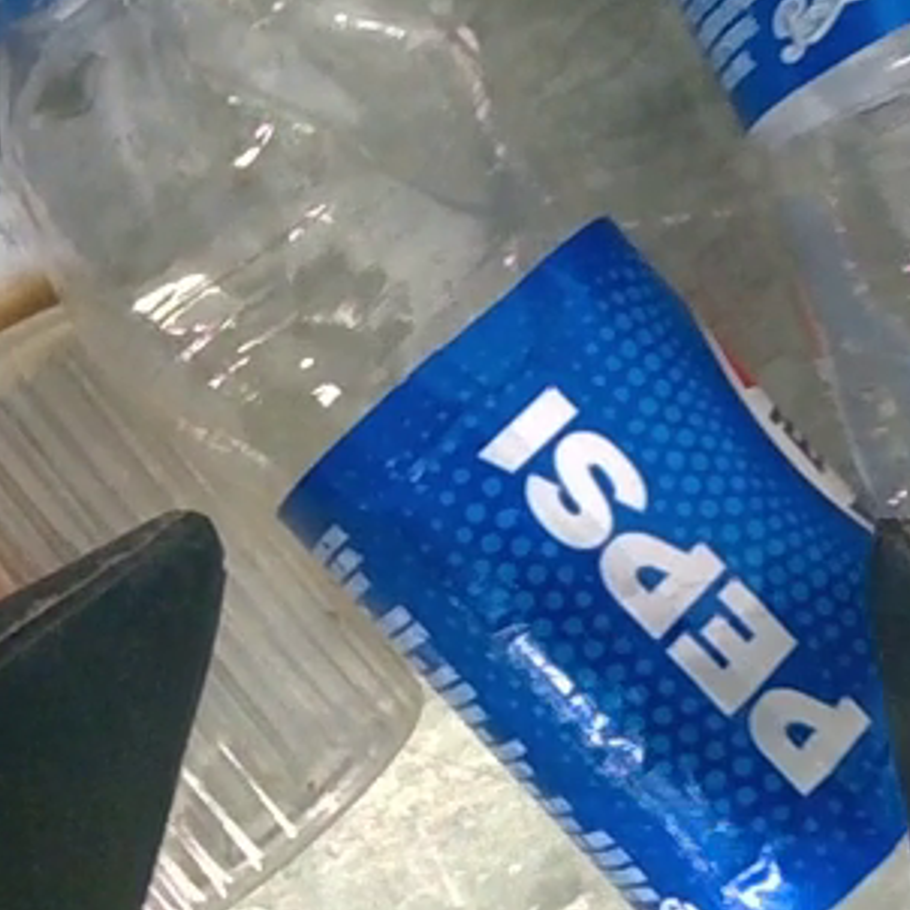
Q1. To bring the blue-labelled bottle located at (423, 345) to the blue Pepsi label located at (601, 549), is the motion to the right or to the left in the image?
A. left
B. right
A1. B.

Q2. Is the blue Pepsi label less than 9 centimetres wide from edge to edge?
A. No
B. Yes
A2. B.

Q3. In the displayed image, does the blue Pepsi label lie down or up relative to the blue-labelled bottle?
A. up
B. down
A3. B.

